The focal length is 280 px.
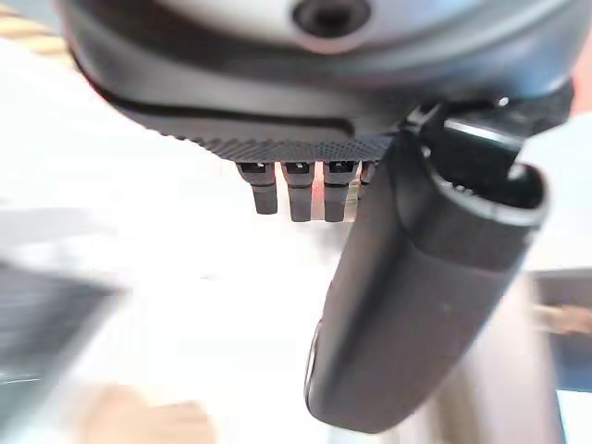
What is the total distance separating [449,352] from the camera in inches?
2.56

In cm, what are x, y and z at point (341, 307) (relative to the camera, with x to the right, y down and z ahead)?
(0.8, 1.9, 7.2)

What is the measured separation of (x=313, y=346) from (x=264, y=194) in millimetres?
96

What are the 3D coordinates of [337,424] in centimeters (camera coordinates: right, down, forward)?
(0.9, 6.4, 9.5)

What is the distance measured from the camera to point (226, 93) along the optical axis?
0.05m

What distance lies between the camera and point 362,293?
6.4 cm

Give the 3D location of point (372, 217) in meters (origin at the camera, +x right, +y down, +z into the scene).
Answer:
(0.014, -0.003, 0.062)

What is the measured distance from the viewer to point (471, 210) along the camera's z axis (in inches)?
1.85

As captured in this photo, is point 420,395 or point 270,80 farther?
point 420,395

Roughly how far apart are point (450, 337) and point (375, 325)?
0.64 inches

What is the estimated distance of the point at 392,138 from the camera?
0.06 metres

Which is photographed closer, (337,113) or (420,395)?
(337,113)

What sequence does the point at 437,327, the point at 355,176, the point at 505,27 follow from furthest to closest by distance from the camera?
1. the point at 355,176
2. the point at 437,327
3. the point at 505,27

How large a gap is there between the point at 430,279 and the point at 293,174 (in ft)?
0.36

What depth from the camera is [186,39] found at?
0.04 m

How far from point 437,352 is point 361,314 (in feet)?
0.07

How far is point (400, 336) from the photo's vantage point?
6.5 centimetres

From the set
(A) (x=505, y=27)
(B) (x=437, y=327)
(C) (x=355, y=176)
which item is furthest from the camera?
(C) (x=355, y=176)

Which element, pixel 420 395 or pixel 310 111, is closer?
pixel 310 111

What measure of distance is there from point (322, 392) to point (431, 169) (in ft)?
0.23

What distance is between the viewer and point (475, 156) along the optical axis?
0.05 meters

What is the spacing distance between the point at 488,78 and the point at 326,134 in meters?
0.03

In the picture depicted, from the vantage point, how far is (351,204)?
0.17 meters
